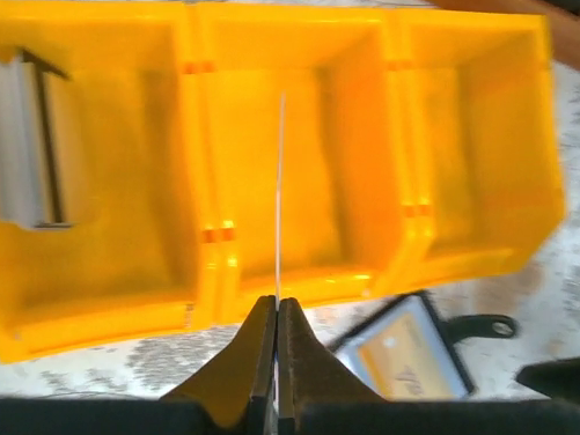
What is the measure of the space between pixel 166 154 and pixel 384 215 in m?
0.149

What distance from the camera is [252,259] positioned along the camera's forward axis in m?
0.346

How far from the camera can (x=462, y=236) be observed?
40.8 cm

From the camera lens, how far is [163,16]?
26.1 centimetres

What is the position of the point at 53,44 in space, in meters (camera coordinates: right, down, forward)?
(-0.128, -0.093, 0.271)

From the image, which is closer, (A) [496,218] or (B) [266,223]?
(B) [266,223]

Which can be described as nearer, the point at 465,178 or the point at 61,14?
the point at 61,14

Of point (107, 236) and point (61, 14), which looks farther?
point (107, 236)

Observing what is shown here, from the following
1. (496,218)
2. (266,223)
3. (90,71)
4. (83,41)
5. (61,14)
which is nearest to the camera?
(61,14)

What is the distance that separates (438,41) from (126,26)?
0.670 feet

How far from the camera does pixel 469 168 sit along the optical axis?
16.26 inches

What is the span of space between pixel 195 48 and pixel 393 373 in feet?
0.860

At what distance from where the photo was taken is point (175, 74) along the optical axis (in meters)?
0.271

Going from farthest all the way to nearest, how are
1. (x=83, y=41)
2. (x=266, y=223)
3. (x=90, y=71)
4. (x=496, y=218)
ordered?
(x=496, y=218) → (x=266, y=223) → (x=90, y=71) → (x=83, y=41)

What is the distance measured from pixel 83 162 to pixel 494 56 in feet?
0.994

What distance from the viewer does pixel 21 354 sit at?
26.6 cm

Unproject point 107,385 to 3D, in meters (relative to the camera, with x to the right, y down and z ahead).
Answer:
(-0.117, 0.108, 0.312)

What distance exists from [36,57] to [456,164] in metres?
0.310

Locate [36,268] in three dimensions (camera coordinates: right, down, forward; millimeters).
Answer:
(-154, 31, 298)

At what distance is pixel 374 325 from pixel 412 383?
0.182 ft

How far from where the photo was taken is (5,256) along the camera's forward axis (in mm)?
261

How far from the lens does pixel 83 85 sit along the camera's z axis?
31.7 centimetres

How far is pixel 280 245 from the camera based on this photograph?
352mm
